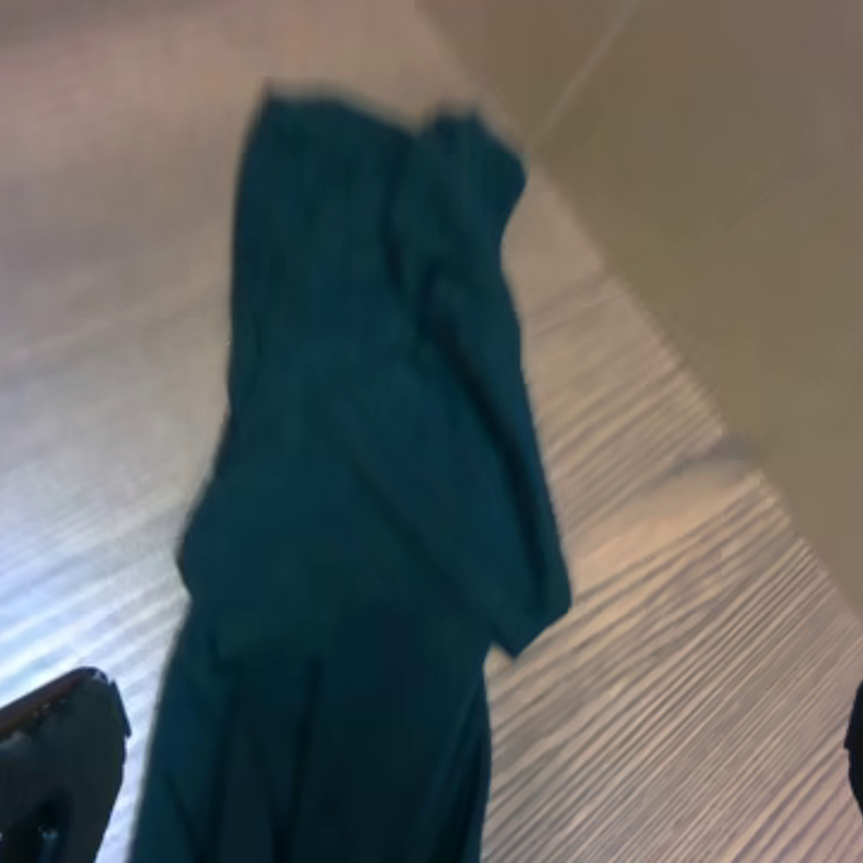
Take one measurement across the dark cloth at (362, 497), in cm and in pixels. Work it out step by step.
Actual size: about 16.5 cm
Opposite edges: (212, 473), (555, 528)
Apparent size = sqrt((555 - 212)^2 + (528 - 473)^2) = 347 px
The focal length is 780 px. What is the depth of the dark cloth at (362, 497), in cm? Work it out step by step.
Depth = focal length * actual size / apparent size = 780 * 16.5 / 347 = 37.1 cm
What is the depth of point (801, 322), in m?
0.393
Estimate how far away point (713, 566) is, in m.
0.420
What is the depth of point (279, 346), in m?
0.375
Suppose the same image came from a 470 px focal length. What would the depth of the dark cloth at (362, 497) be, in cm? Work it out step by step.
Depth = focal length * actual size / apparent size = 470 * 16.5 / 347 = 22.3 cm
